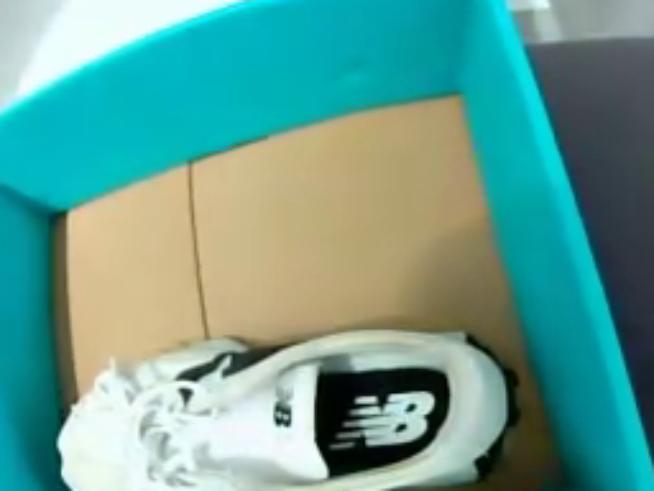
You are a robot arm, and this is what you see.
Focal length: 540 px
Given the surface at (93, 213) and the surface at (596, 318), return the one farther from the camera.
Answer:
surface at (93, 213)
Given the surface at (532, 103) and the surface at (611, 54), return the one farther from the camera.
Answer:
surface at (611, 54)
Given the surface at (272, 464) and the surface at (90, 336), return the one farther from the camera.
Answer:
surface at (90, 336)
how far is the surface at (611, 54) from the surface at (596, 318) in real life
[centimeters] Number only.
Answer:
30.3
